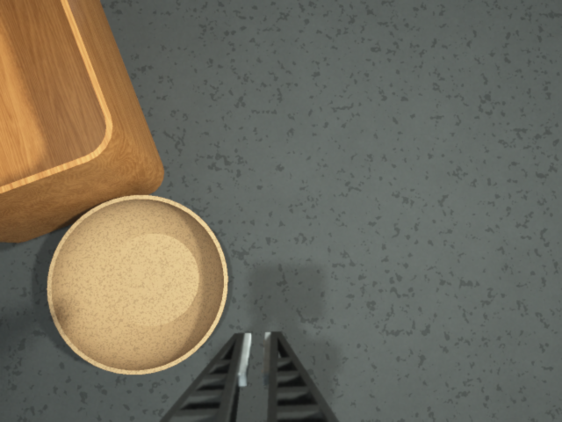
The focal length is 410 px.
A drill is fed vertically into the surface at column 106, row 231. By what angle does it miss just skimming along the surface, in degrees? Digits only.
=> 38
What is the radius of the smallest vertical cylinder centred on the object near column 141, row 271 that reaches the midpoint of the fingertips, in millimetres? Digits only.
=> 104
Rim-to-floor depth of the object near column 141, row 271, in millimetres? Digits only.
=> 50
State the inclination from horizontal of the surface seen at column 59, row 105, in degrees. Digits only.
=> 0
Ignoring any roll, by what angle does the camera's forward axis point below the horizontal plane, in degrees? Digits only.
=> 83
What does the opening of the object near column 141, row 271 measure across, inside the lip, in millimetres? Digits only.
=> 149
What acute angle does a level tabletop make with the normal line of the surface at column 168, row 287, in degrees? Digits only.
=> 90
